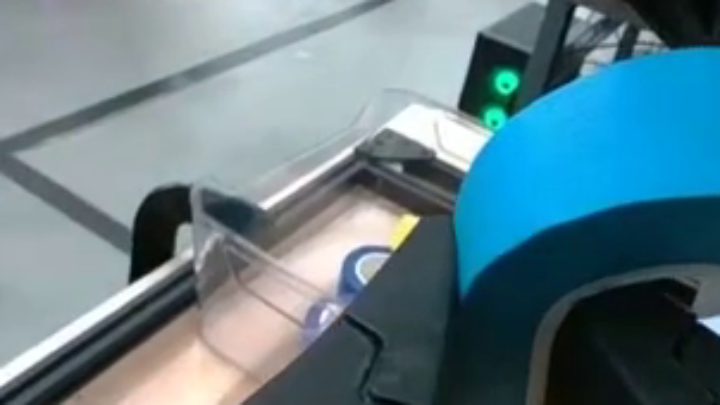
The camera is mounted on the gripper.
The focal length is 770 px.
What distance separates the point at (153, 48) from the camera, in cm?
276.5

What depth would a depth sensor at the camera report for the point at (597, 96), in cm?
7.9

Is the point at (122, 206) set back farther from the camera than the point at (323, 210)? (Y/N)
Y

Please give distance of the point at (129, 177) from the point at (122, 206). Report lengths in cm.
13.0

